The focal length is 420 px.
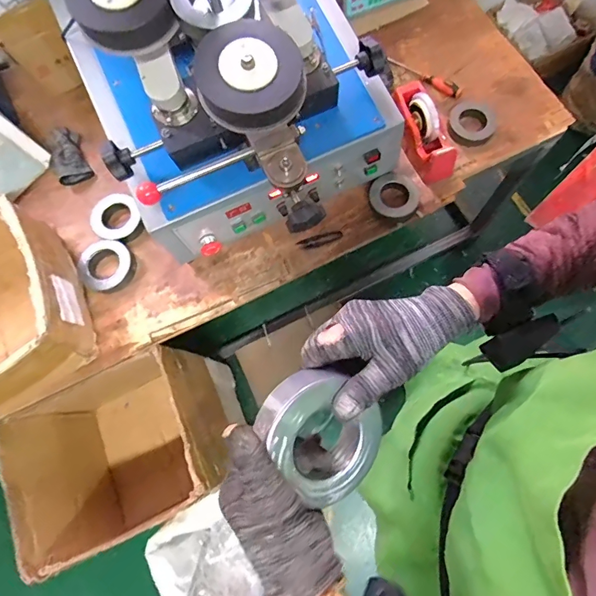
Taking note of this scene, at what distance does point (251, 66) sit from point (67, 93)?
0.717 metres

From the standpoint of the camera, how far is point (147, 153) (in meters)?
0.692

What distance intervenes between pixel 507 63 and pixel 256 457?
1.092 metres

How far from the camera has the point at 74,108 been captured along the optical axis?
3.210 ft

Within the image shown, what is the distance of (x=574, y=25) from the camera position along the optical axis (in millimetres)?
1420

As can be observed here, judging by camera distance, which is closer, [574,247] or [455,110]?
[574,247]

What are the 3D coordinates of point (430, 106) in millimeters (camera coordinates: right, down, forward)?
(268, -389, 794)

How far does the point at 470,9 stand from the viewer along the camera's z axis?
35.43 inches

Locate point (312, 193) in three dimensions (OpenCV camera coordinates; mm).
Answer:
(29, -212, 818)

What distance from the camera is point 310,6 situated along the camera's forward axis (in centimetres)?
74.4

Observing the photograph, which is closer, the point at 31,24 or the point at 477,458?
the point at 477,458

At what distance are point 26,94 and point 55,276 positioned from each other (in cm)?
56.4

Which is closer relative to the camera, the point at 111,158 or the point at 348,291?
the point at 111,158

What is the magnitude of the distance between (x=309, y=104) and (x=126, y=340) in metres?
0.570

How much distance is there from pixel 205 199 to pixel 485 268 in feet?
1.700

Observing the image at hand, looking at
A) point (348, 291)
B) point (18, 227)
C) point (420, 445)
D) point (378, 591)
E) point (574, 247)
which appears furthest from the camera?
point (348, 291)

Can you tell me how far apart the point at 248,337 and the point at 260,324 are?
57 millimetres

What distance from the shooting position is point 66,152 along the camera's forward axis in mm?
945

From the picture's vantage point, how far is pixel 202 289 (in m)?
0.869

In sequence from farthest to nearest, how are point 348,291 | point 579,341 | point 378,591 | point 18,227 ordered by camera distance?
point 348,291 > point 579,341 > point 18,227 > point 378,591

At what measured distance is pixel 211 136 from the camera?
67.3 cm

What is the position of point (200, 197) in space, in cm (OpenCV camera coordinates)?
(-16.8, -17.8, 72.8)

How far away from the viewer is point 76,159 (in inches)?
37.16
